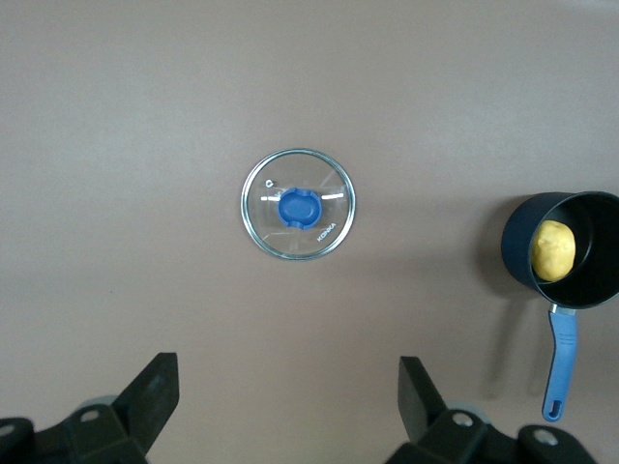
Robot, how far up or down in your own frame do you need to shift to line up with the blue knob?
Answer: up: 0.069 metres
Estimate the distance from the camera to the blue knob.
Answer: about 0.517 metres
